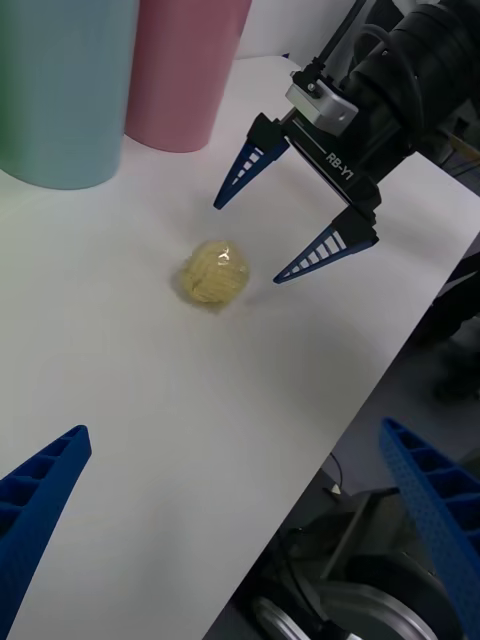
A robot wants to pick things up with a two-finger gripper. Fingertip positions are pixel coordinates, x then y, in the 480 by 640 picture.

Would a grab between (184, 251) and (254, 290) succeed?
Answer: Yes

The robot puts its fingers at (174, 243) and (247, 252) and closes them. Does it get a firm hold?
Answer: No

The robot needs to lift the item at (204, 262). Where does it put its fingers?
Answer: [[176, 260], [253, 292]]

